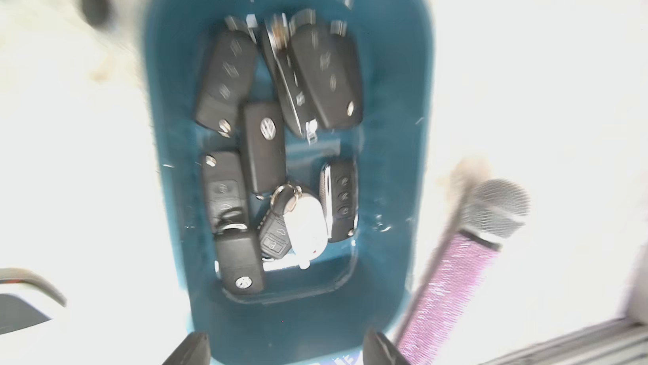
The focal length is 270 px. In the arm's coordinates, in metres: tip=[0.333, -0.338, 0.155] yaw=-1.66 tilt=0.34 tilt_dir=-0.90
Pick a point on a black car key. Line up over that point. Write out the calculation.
Black car key: pixel (230, 71)
Going straight down, the gripper lands at: (250, 221)
Gap right in the image: about -0.010 m
Gap up in the image: about 0.103 m
Image right, in the arm's axes = (cos(yaw), sin(yaw)) = (cos(-1.66), sin(-1.66)) = (-0.089, -0.996)
Image up, in the arm's axes = (-sin(yaw), cos(yaw)) = (0.996, -0.089)
Move = gap right * image right + gap up * image up = -0.010 * (-0.089, -0.996) + 0.103 * (0.996, -0.089) = (0.103, 0.001) m
New position = tip + move = (0.333, -0.338) + (0.103, 0.001) = (0.436, -0.337) m
Length of the move = sqrt(0.103^2 + 0.001^2) = 0.103 m
Already lined up (within 0.02 m)? 0.103 >= 0.02, so no
